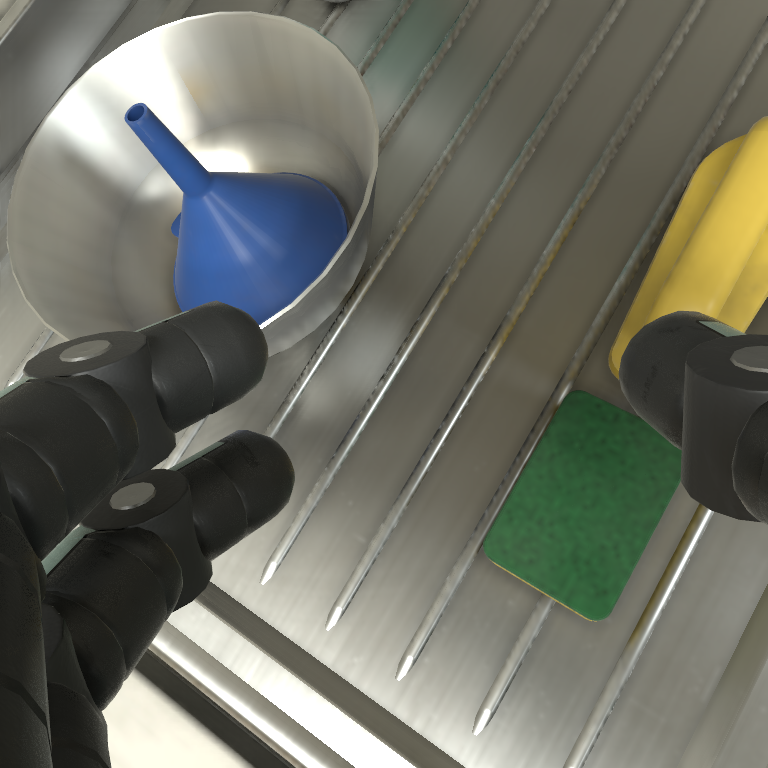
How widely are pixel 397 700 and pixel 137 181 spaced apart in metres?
0.346

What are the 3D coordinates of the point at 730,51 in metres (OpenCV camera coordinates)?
(0.208, -0.200, 0.433)

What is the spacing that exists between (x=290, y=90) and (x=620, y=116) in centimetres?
19.9

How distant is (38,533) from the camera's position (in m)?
0.100

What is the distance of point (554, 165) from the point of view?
436 mm

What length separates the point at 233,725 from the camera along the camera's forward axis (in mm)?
449

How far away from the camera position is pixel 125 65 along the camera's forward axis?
420 mm

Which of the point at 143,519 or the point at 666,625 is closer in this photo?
the point at 143,519

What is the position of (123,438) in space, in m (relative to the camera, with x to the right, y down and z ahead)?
(-0.042, 0.009, 0.117)

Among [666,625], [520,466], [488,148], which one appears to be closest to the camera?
[666,625]

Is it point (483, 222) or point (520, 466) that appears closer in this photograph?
point (520, 466)

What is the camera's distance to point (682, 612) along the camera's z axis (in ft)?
1.132

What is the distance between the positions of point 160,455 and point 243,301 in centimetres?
27.5

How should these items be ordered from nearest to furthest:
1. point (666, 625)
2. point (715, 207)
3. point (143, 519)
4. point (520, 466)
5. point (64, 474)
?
point (64, 474), point (143, 519), point (715, 207), point (666, 625), point (520, 466)

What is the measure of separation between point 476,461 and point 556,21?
0.295 meters

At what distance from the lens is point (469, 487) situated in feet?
1.270

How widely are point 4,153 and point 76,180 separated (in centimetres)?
14.1

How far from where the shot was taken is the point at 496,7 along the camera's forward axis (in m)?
0.483

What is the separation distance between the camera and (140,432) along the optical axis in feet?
0.413

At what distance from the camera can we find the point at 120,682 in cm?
11.6

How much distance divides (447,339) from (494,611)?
0.497 feet

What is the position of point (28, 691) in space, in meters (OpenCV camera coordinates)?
(-0.032, 0.028, 0.065)

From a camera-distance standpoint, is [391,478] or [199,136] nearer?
[391,478]
